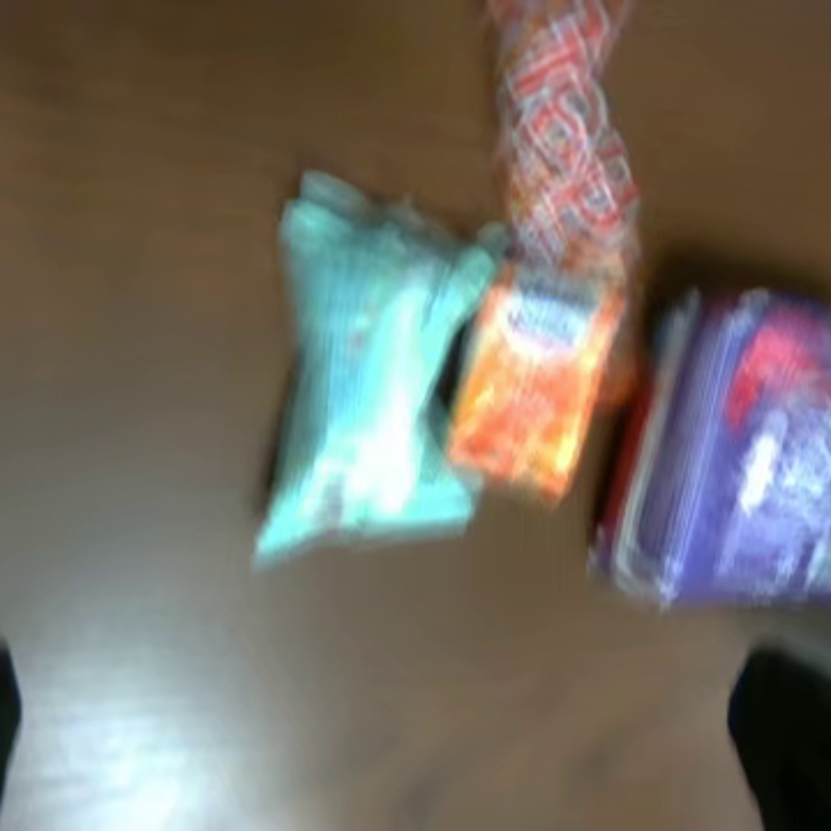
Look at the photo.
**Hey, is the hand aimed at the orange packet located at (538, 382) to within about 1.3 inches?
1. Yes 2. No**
2

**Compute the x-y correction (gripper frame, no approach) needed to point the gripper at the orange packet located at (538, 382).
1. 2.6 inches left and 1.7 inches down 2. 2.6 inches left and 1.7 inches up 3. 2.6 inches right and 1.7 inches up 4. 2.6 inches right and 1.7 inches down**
4

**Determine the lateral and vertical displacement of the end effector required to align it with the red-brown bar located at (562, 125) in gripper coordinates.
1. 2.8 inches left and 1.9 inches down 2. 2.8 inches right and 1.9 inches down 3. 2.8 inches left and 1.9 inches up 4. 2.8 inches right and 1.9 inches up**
4

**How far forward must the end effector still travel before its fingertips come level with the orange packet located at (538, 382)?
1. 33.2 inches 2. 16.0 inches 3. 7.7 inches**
3

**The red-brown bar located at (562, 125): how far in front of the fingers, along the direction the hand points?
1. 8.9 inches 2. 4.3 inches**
1

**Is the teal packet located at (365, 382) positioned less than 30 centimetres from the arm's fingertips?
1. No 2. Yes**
2

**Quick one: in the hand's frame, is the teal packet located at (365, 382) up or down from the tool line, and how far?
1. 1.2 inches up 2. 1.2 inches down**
2

